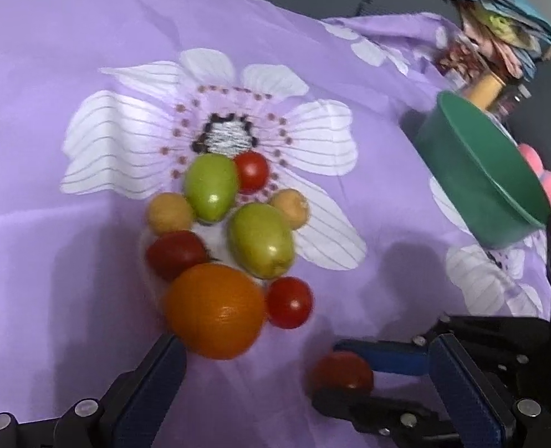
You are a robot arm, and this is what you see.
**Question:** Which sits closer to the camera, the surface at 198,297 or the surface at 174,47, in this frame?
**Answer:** The surface at 198,297

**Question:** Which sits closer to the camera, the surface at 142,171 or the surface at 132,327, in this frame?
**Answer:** The surface at 132,327

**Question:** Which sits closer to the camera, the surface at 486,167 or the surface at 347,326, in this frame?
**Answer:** The surface at 347,326

